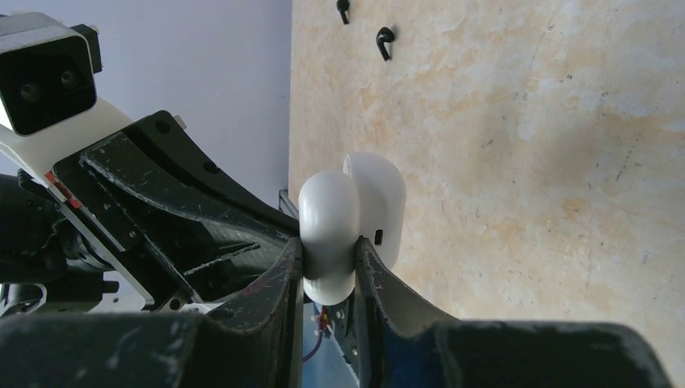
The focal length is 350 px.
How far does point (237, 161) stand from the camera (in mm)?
746

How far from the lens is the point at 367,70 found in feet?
1.300

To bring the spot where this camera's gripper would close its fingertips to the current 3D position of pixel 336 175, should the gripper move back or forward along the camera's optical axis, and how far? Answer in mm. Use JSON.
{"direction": "back", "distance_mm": 19}

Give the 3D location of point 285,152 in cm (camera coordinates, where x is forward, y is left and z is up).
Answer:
(78.3, 12.8, 9.8)

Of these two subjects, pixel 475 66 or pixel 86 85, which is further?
pixel 475 66

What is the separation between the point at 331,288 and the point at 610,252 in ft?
0.485

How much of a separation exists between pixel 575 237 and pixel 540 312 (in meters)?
0.056

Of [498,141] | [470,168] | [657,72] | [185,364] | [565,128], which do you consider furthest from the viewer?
[470,168]

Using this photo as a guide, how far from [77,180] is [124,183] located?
21 millimetres

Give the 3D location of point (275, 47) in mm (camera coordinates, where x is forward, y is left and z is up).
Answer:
(696, 135, 298)

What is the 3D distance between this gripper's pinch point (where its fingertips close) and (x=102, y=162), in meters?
0.112

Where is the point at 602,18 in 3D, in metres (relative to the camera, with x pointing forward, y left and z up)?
(0.173, -0.130, 0.089)

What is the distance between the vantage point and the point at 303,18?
0.587 m

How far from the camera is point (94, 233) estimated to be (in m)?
0.170

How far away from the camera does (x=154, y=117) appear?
0.182m

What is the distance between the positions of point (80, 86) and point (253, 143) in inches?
22.95

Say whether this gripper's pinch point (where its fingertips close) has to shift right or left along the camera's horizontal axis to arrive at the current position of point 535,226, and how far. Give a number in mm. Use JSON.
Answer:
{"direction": "right", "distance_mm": 124}

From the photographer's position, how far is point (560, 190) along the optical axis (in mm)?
200

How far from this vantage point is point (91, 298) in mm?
259

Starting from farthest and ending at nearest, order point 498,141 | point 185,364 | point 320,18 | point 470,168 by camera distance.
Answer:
point 320,18
point 470,168
point 498,141
point 185,364

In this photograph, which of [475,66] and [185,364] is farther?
[475,66]

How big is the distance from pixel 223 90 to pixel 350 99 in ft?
1.169

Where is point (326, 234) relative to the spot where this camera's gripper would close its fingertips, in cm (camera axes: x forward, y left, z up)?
(-2.1, 0.2, 0.6)

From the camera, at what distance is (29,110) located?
0.153 meters

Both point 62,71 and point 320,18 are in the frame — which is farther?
point 320,18

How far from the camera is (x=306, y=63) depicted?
1.929 feet

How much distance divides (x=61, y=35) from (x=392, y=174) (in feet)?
0.517
